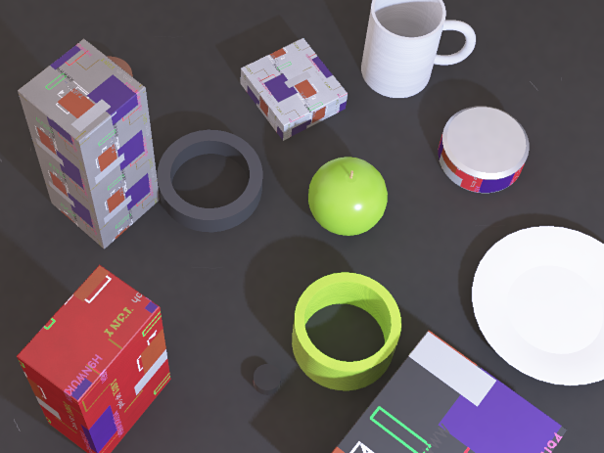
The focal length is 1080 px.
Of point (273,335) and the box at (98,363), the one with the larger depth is point (273,335).
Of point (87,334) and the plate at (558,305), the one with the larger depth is the plate at (558,305).
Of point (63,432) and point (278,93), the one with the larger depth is point (278,93).
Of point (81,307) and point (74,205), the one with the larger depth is point (74,205).
